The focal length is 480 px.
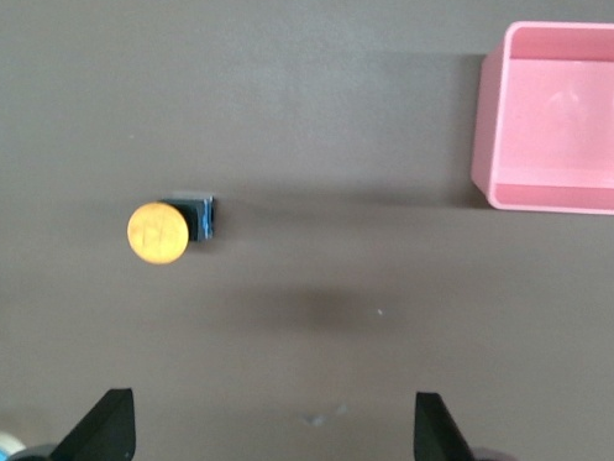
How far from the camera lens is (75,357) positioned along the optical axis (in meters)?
0.41

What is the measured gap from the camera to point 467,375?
1.284 ft

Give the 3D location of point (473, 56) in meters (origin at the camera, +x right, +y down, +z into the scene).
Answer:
(0.120, -0.126, 0.342)

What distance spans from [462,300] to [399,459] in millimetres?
151

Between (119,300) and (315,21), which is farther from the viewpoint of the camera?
(119,300)

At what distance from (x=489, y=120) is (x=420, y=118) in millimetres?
61

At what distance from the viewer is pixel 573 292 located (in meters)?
0.37

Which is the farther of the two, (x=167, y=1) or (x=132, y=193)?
(x=132, y=193)

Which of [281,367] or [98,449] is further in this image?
[281,367]

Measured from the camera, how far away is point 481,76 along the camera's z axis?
0.34 m

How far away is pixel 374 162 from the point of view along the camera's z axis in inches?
14.23

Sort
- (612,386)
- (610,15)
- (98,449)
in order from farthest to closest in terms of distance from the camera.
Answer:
(612,386) > (610,15) > (98,449)

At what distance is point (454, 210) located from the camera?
36.5cm

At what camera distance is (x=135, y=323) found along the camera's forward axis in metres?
0.40

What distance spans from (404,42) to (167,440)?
38.3 cm

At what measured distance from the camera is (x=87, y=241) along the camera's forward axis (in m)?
0.39

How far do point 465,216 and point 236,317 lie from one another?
199 mm

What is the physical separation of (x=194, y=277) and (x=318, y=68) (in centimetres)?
18.9

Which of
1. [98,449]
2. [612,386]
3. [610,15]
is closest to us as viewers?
[98,449]

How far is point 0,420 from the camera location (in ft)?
1.40

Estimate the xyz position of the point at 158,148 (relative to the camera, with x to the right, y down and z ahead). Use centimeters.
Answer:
(-11.4, -6.3, 36.9)

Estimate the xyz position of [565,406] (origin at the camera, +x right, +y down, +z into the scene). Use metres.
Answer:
(0.214, 0.146, 0.392)

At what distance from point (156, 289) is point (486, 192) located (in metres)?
0.26
